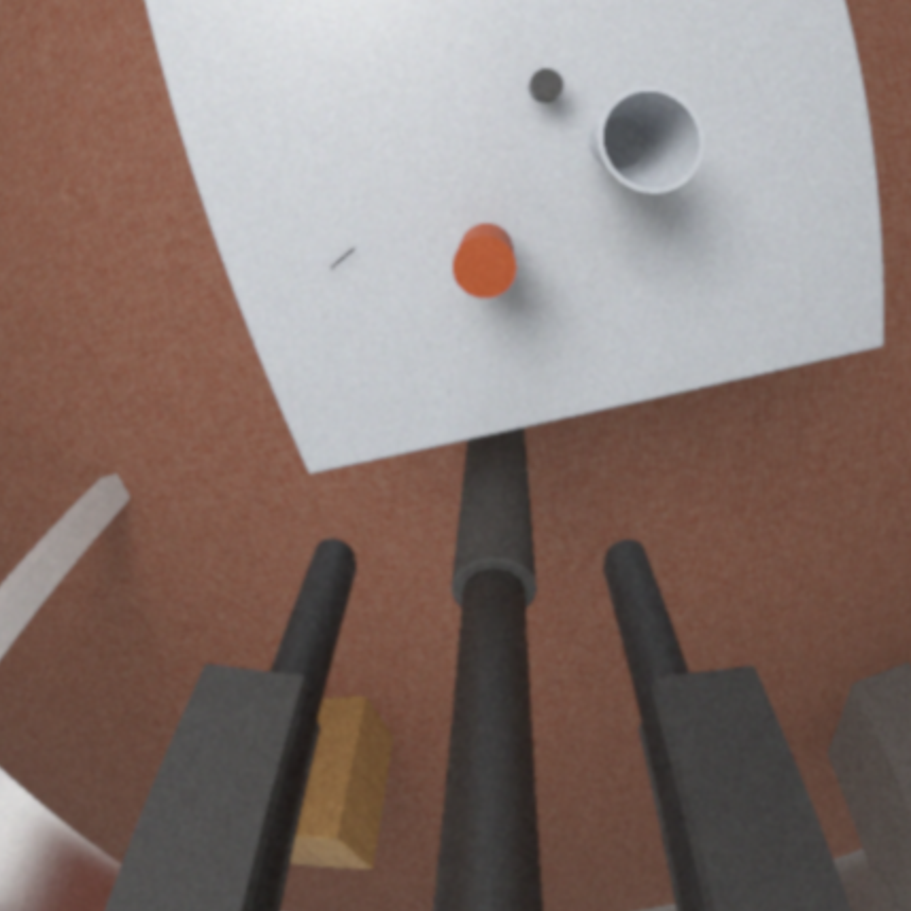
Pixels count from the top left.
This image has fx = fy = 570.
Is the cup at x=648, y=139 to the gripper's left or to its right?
right
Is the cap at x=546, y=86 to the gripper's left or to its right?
right
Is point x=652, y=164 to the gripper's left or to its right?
right
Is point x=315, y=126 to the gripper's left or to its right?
left
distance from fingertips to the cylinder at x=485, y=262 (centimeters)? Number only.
27.1
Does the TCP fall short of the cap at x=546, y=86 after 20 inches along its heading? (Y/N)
N
